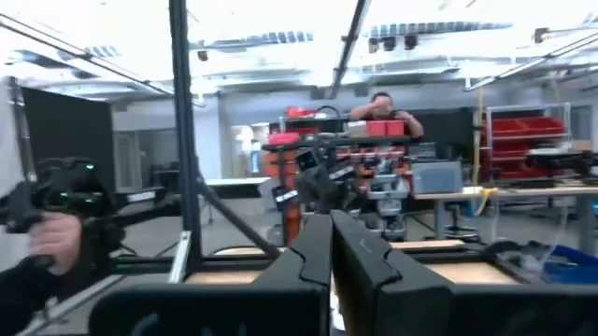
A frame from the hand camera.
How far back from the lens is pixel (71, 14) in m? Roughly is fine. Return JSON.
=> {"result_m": 3.6}
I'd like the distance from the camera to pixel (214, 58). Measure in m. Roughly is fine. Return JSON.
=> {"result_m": 4.5}
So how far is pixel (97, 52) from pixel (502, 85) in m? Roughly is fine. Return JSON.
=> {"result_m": 5.9}
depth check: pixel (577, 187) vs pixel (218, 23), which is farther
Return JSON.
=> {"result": "pixel (218, 23)"}
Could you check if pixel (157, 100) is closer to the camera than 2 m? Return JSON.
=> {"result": false}
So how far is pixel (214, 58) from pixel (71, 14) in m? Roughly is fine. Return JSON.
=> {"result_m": 1.7}
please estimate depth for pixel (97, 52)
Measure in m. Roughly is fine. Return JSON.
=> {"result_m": 4.1}
